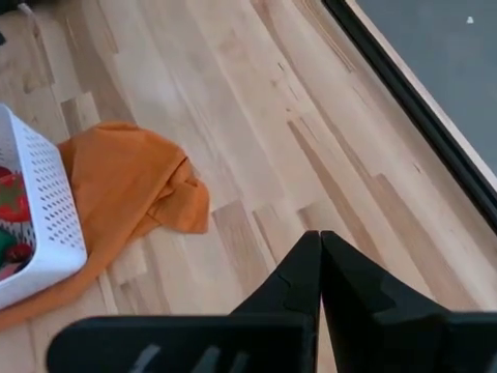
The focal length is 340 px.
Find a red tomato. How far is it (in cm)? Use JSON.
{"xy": [5, 198], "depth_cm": 35.6}
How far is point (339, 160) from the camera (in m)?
0.42
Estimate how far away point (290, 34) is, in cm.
49.4
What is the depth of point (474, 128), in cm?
139.0
